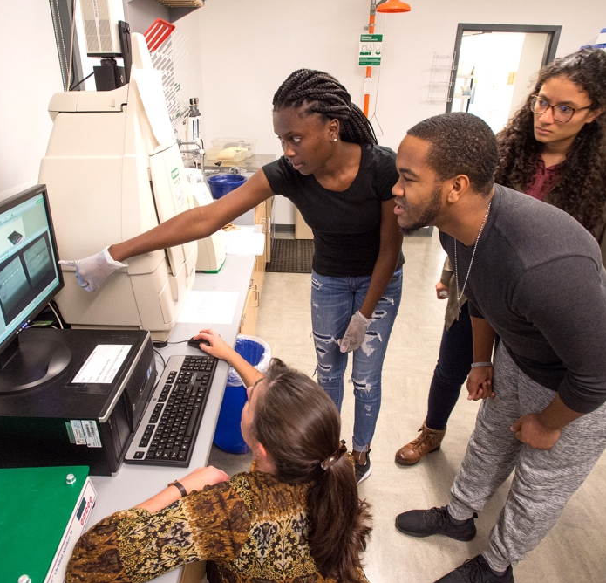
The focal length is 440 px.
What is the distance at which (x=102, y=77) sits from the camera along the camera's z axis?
1.25m

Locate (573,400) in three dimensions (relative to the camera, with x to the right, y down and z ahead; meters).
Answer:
(0.58, 0.23, 0.94)

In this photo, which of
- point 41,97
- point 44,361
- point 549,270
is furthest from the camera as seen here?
point 41,97

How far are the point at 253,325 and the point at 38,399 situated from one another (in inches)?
65.2

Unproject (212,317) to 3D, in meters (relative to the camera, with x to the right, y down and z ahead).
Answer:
(-0.31, 0.09, 1.49)

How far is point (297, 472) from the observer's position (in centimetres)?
83

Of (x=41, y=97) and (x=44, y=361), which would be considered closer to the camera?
(x=44, y=361)

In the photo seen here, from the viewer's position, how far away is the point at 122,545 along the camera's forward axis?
726mm

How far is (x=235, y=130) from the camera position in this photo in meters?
4.41

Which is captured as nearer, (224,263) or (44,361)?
(44,361)

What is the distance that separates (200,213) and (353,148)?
487 millimetres

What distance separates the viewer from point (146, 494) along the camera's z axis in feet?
2.88

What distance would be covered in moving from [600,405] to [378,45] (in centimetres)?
394

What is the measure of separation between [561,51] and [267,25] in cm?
285

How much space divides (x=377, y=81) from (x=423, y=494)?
3798 millimetres

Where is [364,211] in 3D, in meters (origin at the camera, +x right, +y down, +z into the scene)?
(0.18, -0.24, 1.32)

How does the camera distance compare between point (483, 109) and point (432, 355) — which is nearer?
point (432, 355)

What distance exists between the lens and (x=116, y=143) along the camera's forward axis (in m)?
1.16

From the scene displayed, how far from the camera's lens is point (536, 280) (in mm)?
843

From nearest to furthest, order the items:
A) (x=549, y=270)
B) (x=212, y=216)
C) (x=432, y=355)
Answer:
(x=549, y=270) → (x=212, y=216) → (x=432, y=355)

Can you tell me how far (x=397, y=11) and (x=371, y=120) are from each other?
107 centimetres

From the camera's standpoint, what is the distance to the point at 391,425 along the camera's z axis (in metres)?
2.10

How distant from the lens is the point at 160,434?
3.29 feet
